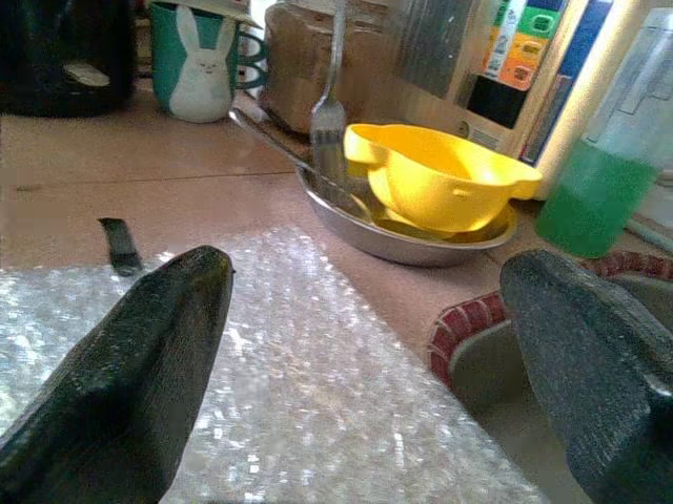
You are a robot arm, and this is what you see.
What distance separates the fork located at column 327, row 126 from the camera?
27.8cm

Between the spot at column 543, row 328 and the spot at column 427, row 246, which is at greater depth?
the spot at column 427, row 246

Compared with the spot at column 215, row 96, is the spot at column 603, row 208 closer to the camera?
yes

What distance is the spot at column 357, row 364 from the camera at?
17.0cm

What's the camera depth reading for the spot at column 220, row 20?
36.1cm

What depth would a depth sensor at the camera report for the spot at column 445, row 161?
34.2cm

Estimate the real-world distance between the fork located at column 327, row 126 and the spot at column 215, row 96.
17.5cm

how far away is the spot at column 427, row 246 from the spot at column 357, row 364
10.2cm

